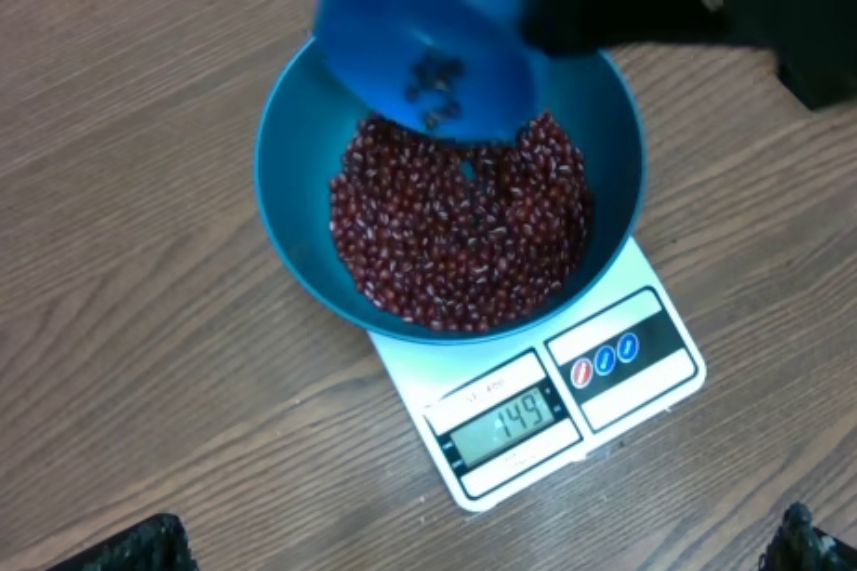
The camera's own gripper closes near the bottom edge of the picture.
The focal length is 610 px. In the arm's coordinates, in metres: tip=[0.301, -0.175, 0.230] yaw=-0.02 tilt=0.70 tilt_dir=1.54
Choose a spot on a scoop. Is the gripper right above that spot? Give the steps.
Scoop: pixel (434, 58)
Where the gripper would land: (479, 504)
Error right in the picture ≈ -0.019 m
Error up in the picture ≈ 0.165 m
Picture right, in the arm's axes = (cos(yaw), sin(yaw)) = (cos(-0.02), sin(-0.02)) = (1.000, -0.020)
Picture up, in the arm's axes = (-sin(yaw), cos(yaw)) = (0.020, 1.000)
Move = error right × picture right + error up × picture up = -0.019 × (1.000, -0.020) + 0.165 × (0.020, 1.000) = (-0.016, 0.165) m
Goal = tip + move = (0.301, -0.175) + (-0.016, 0.165) = (0.285, -0.010) m
Length of the move = √((-0.016)² + 0.165²) = 0.166 m
Lined up (within 0.02 m)? 0.166 ≥ 0.02, so no
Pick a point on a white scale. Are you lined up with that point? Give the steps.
White scale: pixel (525, 398)
Where the gripper would land: (479, 504)
Error right in the picture ≈ 0.024 m
Error up in the picture ≈ 0.054 m
Picture right, in the arm's axes = (cos(yaw), sin(yaw)) = (cos(-0.02), sin(-0.02)) = (1.000, -0.020)
Picture up, in the arm's axes = (-sin(yaw), cos(yaw)) = (0.020, 1.000)
Move = error right × picture right + error up × picture up = 0.024 × (1.000, -0.020) + 0.054 × (0.020, 1.000) = (0.025, 0.054) m
Goal = tip + move = (0.301, -0.175) + (0.025, 0.054) = (0.326, -0.121) m
Length of the move = √(0.025² + 0.054²) = 0.060 m
Lined up (within 0.02 m)? 0.060 ≥ 0.02, so no
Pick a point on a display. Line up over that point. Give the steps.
Display: pixel (499, 428)
Where the gripper would land: (479, 504)
Error right in the picture ≈ 0.010 m
Error up in the picture ≈ 0.039 m
Picture right, in the arm's axes = (cos(yaw), sin(yaw)) = (cos(-0.02), sin(-0.02)) = (1.000, -0.020)
Picture up, in the arm's axes = (-sin(yaw), cos(yaw)) = (0.020, 1.000)
Move = error right × picture right + error up × picture up = 0.010 × (1.000, -0.020) + 0.039 × (0.020, 1.000) = (0.011, 0.039) m
Goal = tip + move = (0.301, -0.175) + (0.011, 0.039) = (0.312, -0.136) m
Length of the move = √(0.011² + 0.039²) = 0.041 m
Lined up to begin with (within 0.02 m)? 0.041 ≥ 0.02, so no
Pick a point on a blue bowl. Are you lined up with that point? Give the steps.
Blue bowl: pixel (313, 112)
Where the gripper would land: (479, 504)
Error right in the picture ≈ -0.083 m
Error up in the picture ≈ 0.181 m
Picture right, in the arm's axes = (cos(yaw), sin(yaw)) = (cos(-0.02), sin(-0.02)) = (1.000, -0.020)
Picture up, in the arm's axes = (-sin(yaw), cos(yaw)) = (0.020, 1.000)
Move = error right × picture right + error up × picture up = -0.083 × (1.000, -0.020) + 0.181 × (0.020, 1.000) = (-0.079, 0.183) m
Goal = tip + move = (0.301, -0.175) + (-0.079, 0.183) = (0.222, 0.008) m
Length of the move = √((-0.079)² + 0.183²) = 0.199 m
Lined up (within 0.02 m)? 0.199 ≥ 0.02, so no
